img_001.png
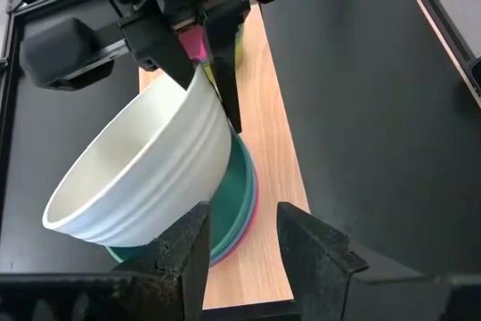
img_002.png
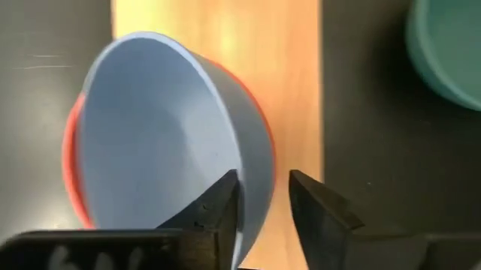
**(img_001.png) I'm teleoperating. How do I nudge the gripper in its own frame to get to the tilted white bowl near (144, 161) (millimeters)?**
Left 48 mm / up 6 mm / forward 42 mm.

